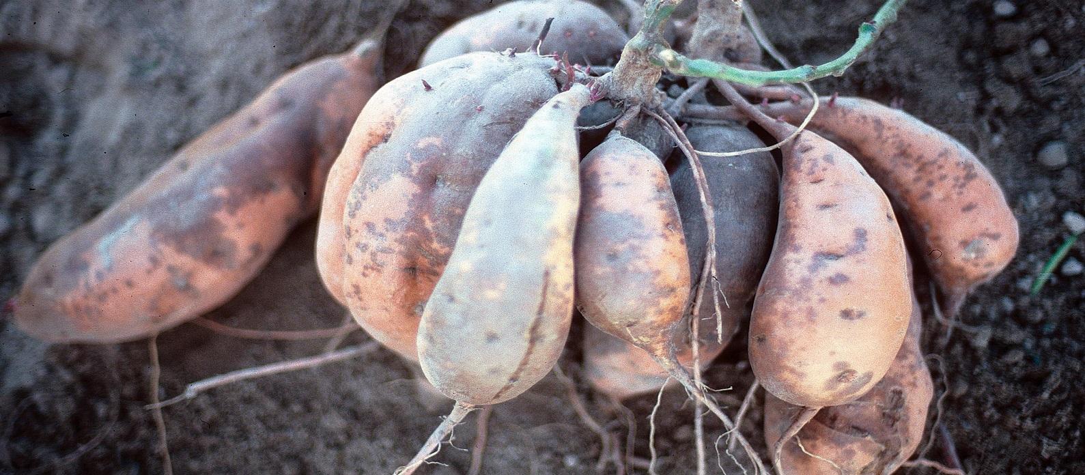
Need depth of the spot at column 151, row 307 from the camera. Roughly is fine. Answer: That's 12 inches.
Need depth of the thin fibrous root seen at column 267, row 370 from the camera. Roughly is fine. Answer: That's 12 inches.
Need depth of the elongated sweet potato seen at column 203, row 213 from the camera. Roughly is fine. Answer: That's 12 inches.
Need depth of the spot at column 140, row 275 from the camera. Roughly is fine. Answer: That's 12 inches.
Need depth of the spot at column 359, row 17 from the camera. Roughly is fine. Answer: That's 14 inches.
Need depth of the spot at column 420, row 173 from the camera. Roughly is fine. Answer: That's 9 inches.
